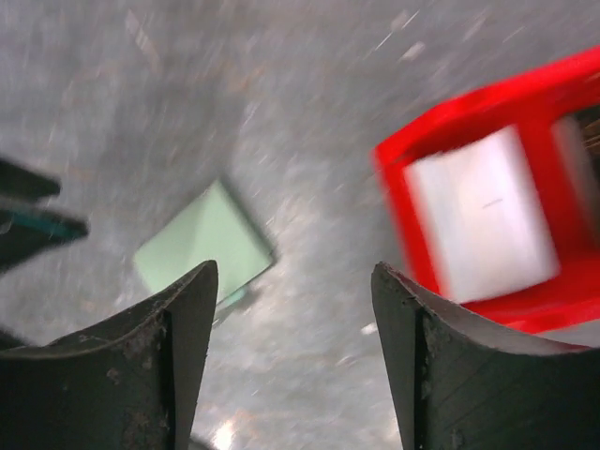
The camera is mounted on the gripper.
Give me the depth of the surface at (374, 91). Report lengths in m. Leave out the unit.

0.268

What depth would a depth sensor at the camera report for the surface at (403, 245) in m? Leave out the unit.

0.265

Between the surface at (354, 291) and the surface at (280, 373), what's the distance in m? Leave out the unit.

0.091

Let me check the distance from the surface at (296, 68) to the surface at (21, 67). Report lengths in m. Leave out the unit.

0.289

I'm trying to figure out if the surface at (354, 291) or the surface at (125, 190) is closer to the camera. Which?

surface at (354, 291)

